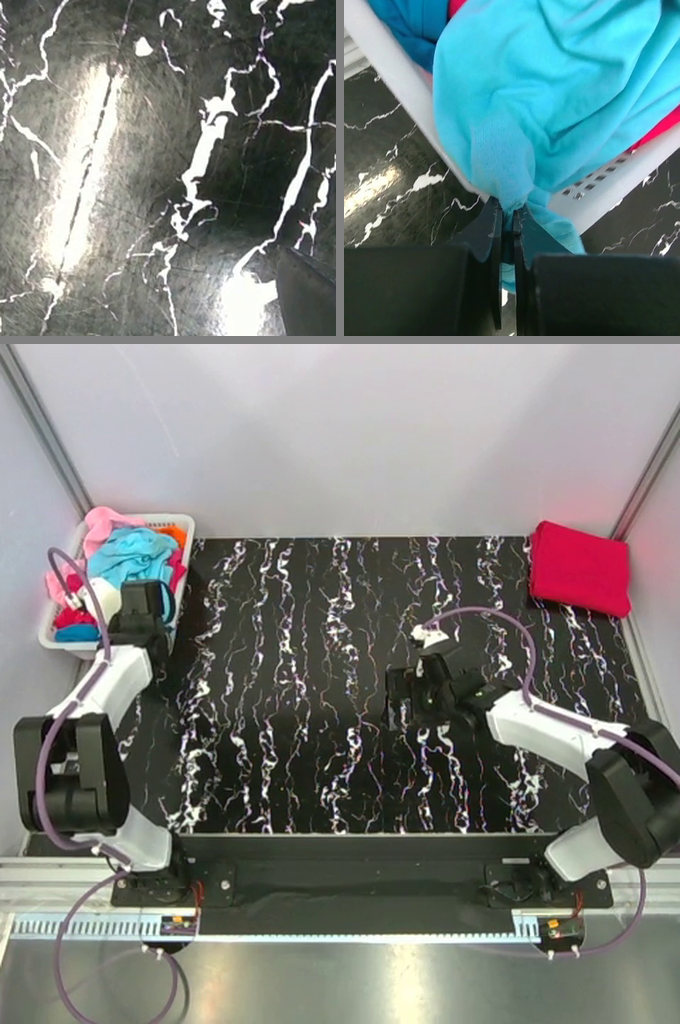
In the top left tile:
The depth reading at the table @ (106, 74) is 19 cm.
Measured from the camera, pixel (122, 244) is 20 cm away.
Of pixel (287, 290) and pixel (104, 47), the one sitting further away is pixel (104, 47).
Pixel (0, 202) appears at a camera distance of 21 cm.
